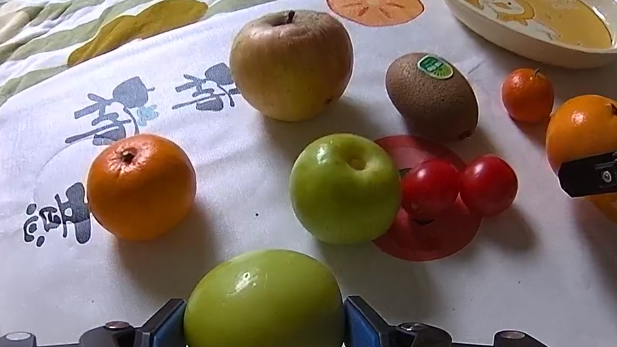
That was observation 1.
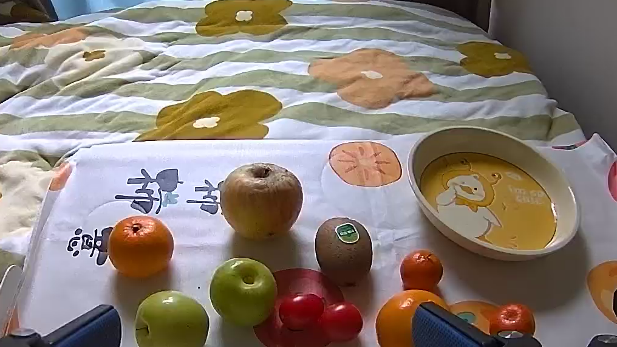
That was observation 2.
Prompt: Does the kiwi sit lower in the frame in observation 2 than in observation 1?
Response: Yes.

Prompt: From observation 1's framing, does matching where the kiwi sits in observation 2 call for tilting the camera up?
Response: Yes.

